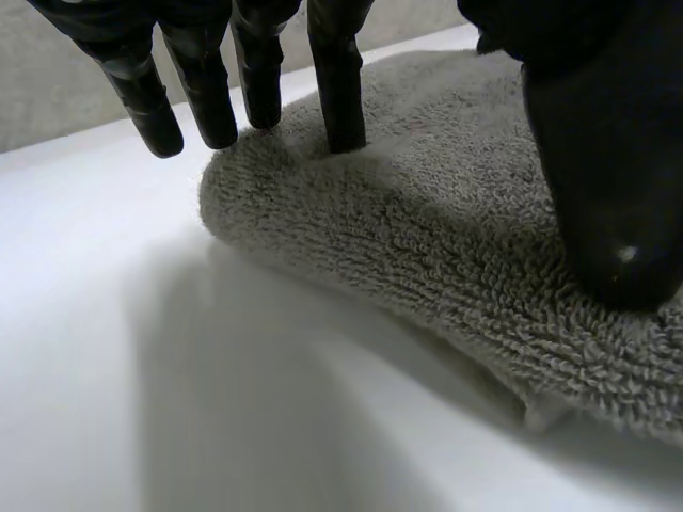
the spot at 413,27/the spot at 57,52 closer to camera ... spot at 57,52
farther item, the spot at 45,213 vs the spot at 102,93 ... spot at 102,93
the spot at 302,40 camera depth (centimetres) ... 67
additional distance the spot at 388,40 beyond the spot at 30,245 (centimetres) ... 47
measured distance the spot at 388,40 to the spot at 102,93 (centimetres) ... 48
